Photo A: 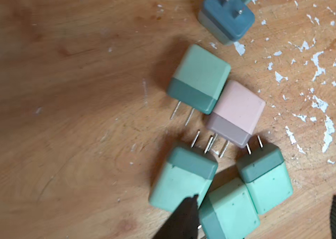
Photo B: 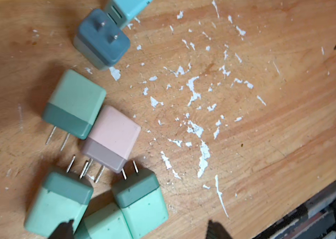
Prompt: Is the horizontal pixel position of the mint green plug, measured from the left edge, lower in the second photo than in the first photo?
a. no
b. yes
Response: b

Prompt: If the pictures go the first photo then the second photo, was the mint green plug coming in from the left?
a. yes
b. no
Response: b

